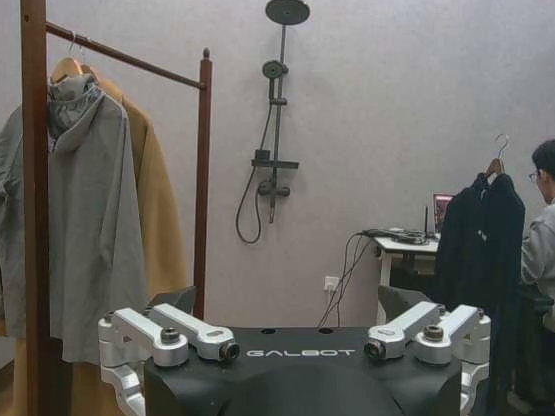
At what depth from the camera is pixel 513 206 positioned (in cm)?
127.5

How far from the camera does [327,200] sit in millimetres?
2384

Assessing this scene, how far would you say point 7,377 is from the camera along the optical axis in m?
1.83

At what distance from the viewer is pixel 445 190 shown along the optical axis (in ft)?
7.75

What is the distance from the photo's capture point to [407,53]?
7.480 feet

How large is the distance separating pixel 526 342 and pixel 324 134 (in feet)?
4.71

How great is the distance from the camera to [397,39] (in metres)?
2.27

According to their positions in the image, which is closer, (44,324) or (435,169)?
(44,324)

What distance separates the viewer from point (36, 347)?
2.933 ft

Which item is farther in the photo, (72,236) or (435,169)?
(435,169)

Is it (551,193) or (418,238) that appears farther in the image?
(418,238)

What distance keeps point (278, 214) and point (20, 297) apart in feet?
5.15

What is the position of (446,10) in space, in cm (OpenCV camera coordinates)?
(96.6, -113.0, 224.9)

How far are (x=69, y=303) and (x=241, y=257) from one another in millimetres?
1572

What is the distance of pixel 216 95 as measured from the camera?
7.634 ft

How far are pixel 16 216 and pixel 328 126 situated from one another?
1736 millimetres

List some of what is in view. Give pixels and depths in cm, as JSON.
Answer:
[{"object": "dark fabric", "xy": [476, 248], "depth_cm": 141.1}]

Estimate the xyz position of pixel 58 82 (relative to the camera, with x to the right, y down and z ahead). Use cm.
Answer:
(-51.4, -29.5, 90.3)
